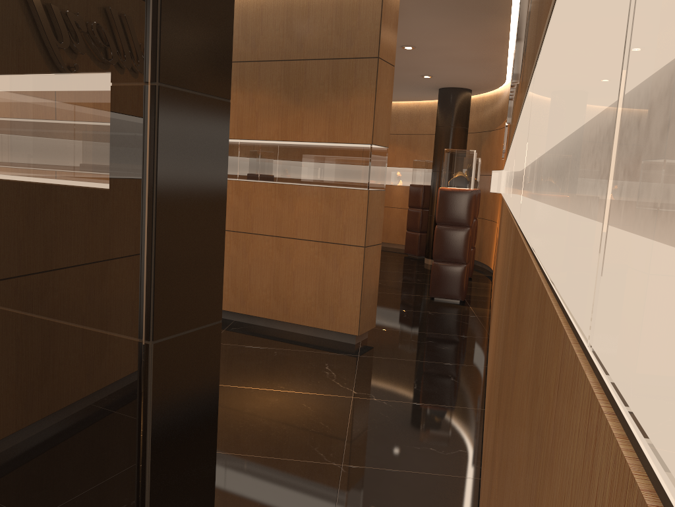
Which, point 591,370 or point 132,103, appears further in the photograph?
point 132,103

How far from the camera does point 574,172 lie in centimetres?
50

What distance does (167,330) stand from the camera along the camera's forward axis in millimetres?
2096

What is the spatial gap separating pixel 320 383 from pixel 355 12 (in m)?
3.19

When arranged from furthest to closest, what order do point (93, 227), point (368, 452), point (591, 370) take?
point (368, 452) > point (93, 227) > point (591, 370)

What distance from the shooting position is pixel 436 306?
743 cm

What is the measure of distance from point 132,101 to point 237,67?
163 inches

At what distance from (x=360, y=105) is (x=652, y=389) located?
5.17 m

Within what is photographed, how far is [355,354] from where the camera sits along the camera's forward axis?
204 inches

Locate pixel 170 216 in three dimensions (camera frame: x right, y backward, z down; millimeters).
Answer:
(-585, -2045, -130)

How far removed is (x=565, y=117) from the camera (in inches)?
24.6

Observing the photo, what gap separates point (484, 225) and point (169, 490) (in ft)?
31.8

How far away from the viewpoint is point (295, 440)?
11.3ft

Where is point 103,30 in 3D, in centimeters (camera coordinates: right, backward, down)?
(-67, -168, -64)

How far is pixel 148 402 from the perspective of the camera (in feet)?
6.78

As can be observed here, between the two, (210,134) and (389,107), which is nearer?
(210,134)

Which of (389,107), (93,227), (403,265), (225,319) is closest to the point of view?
(93,227)

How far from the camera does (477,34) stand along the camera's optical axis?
689 centimetres

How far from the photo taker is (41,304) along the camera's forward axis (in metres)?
1.55

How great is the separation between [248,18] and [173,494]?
466 cm

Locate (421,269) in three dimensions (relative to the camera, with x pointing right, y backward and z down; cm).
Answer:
(152, -1058, 28)

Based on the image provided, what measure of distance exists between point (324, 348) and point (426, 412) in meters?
1.53

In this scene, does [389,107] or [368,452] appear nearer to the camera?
[368,452]
